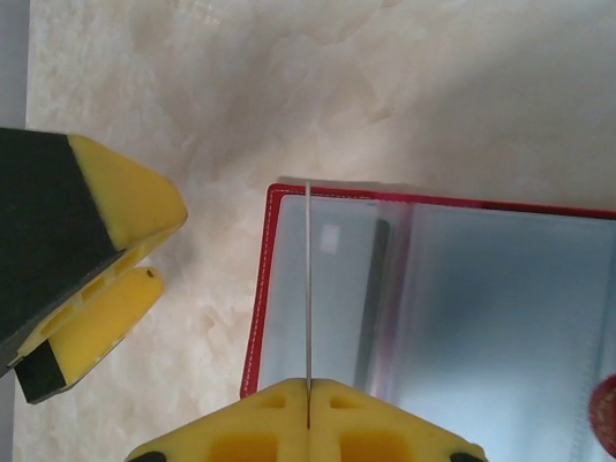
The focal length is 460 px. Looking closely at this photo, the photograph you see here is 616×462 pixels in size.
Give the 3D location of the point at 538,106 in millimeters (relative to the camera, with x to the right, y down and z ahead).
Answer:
(70, -38, 137)

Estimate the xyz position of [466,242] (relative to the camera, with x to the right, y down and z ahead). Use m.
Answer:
(0.052, 0.004, 0.149)

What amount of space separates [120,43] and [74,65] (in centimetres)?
10.1

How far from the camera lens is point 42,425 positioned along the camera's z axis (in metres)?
0.426

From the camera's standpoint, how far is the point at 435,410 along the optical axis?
0.493 feet

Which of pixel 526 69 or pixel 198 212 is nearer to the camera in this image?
pixel 526 69

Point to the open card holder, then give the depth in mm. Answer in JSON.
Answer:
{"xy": [258, 297], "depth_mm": 219}

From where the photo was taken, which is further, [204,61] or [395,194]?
[204,61]

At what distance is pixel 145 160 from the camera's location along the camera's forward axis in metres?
0.310

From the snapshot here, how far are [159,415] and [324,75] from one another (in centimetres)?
22.3

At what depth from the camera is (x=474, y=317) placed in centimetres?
14.3

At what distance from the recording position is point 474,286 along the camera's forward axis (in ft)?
0.474

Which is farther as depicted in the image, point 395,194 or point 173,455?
point 395,194

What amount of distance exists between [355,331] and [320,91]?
104mm

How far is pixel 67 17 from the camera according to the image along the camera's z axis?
17.26 inches

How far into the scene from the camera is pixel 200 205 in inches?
10.27

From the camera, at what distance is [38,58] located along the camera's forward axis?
49.8 centimetres

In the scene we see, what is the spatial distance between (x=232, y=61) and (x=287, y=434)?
22.0 cm
